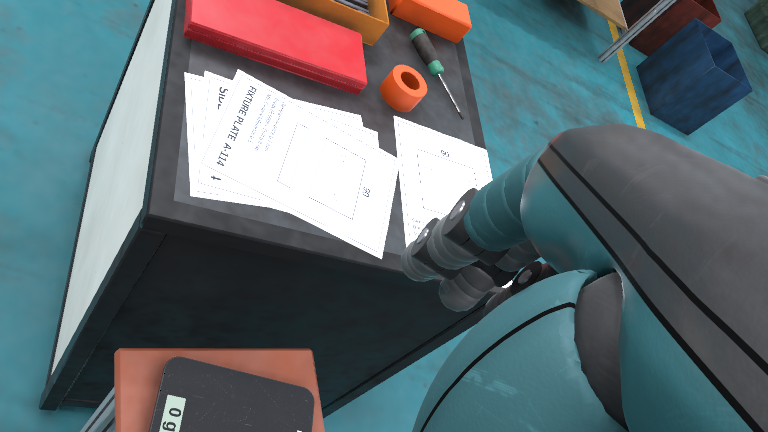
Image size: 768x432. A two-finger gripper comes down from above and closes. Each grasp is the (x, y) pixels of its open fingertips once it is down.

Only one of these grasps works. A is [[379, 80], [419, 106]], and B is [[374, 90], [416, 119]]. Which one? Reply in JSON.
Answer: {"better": "A", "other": "slips"}

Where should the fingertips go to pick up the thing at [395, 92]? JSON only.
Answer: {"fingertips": [[381, 74], [419, 108]]}

